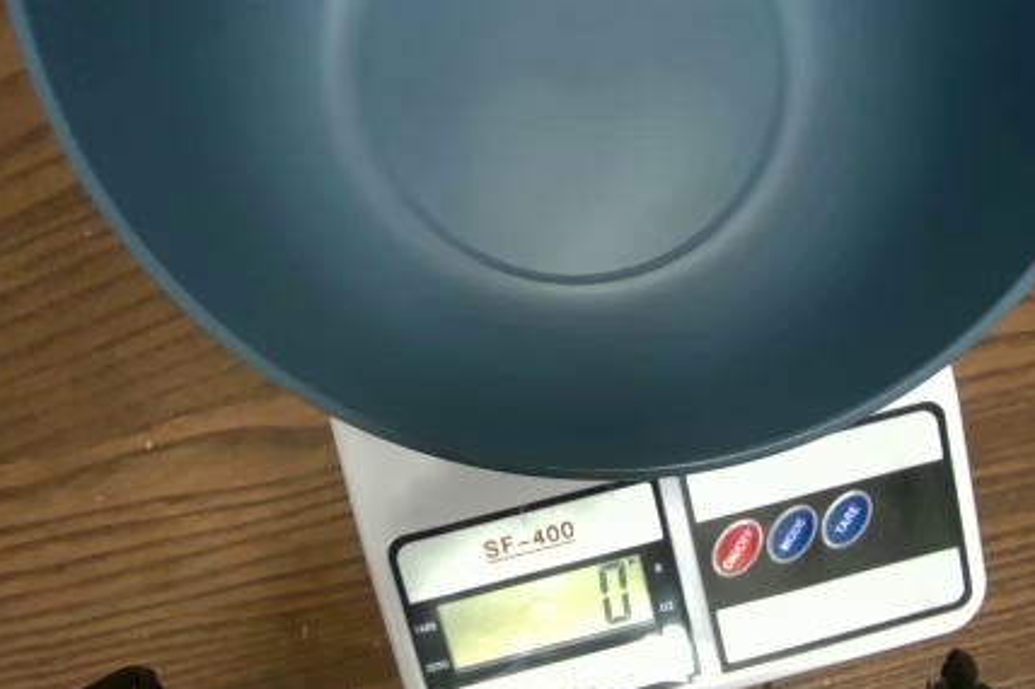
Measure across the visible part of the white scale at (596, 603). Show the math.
Actual size ≈ 15.2 cm
Edge pixels: (377, 594), (972, 498)
Size in pixels = sqrt((972 - 377)^2 + (594 - 498)^2) = 603 px
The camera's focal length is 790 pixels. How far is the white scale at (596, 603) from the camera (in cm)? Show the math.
Distance from the camera = focal length * actual size / size in pixels = 790 * 15.2 / 603 = 19.9 cm
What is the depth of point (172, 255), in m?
0.11
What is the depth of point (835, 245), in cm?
16.1
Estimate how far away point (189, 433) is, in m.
0.21
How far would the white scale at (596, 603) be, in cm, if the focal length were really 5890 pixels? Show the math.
Distance from the camera = focal length * actual size / size in pixels = 5890 * 15.2 / 603 = 148.5 cm
